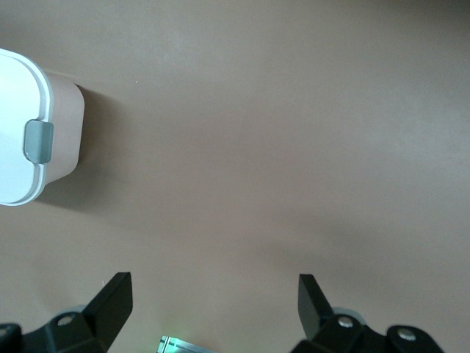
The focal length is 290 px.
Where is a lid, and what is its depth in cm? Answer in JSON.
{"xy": [26, 129], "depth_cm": 42.2}
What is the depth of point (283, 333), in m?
0.64
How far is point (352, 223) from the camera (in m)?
0.58
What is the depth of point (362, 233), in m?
0.58
